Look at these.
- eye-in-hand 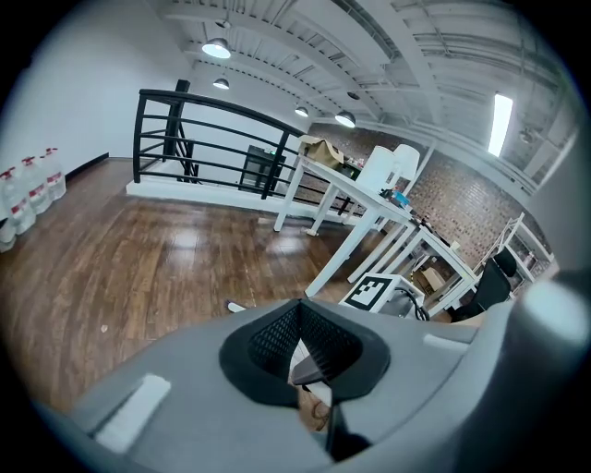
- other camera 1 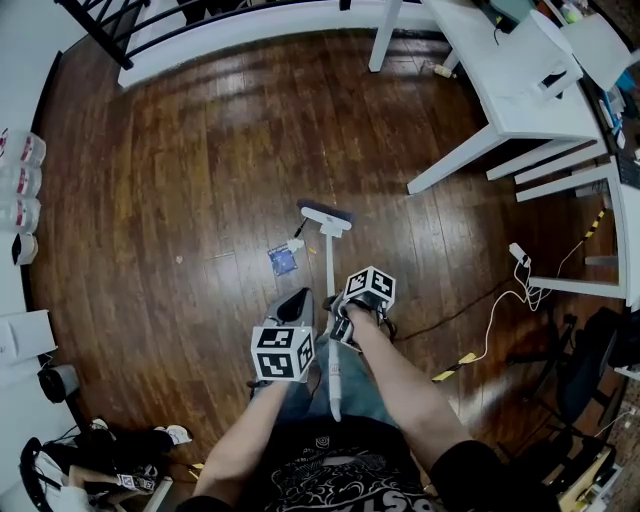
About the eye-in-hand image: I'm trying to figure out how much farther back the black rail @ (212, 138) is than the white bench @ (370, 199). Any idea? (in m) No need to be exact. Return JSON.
{"value_m": 3.2}
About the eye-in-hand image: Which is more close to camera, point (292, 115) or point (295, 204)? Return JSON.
{"value": "point (295, 204)"}
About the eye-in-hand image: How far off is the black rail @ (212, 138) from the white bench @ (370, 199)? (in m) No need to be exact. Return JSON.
{"value_m": 5.5}
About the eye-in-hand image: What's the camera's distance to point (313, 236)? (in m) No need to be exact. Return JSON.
{"value_m": 1.6}
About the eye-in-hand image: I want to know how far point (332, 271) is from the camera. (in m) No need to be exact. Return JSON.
{"value_m": 0.8}
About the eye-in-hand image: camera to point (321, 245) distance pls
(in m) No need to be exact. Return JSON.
{"value_m": 1.6}
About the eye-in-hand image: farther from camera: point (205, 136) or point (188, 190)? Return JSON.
{"value": "point (205, 136)"}
